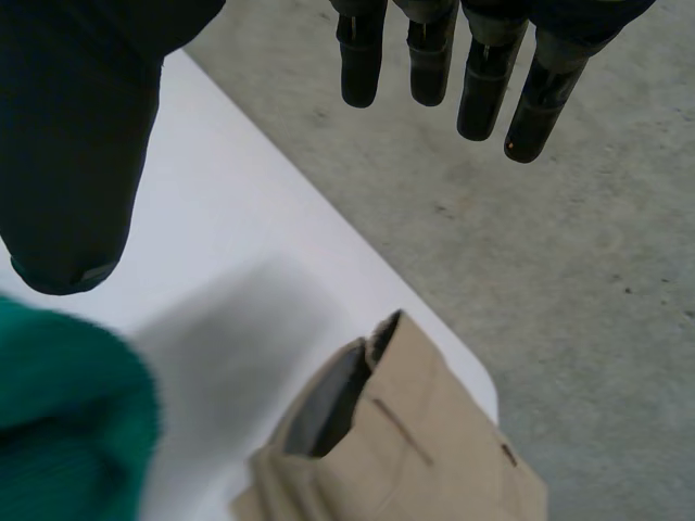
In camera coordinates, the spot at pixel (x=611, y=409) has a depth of 58.4 cm.
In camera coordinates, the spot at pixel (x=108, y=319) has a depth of 25.5 cm.
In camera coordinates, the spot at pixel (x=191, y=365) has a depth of 27.3 cm.
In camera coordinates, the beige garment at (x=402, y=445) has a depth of 22.1 cm.
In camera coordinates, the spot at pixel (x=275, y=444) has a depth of 23.3 cm.
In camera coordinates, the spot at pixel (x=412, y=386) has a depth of 25.4 cm.
